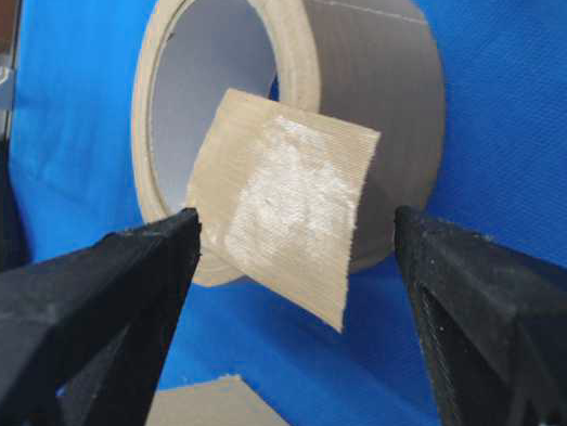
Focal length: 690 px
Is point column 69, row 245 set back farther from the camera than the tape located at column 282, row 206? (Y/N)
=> Y
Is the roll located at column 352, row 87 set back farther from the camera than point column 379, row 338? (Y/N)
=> N
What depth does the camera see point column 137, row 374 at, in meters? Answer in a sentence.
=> The z-distance from the camera to point column 137, row 374 is 0.123 meters.
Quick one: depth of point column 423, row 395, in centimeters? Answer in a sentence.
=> Measured from the camera, point column 423, row 395 is 20.0 centimeters away.
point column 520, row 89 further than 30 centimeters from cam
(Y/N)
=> N
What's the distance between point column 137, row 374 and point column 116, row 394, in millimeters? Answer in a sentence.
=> Point column 137, row 374 and point column 116, row 394 sit about 8 millimeters from each other.
